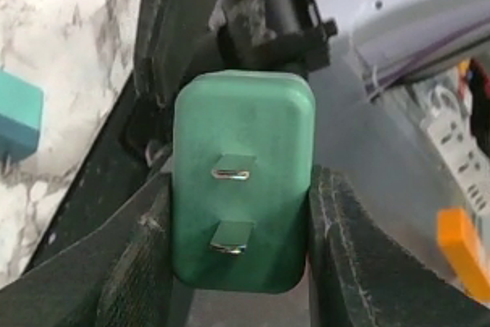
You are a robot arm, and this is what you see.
Adding atmospheric haze in post, where far objects fade toward gray, which of the white power strip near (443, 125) or the teal plug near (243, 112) would fade more toward gray?
The white power strip.

To slide the white power strip horizontally in the image until it touches the teal plug, which way does the white power strip move, right or left?
Left.

In a re-render with exponential distance fog, which would show weaker contrast, the white power strip or the teal plug?
The white power strip.

If a person described the teal plug as being to the left of the white power strip here, did they make an error?
No.

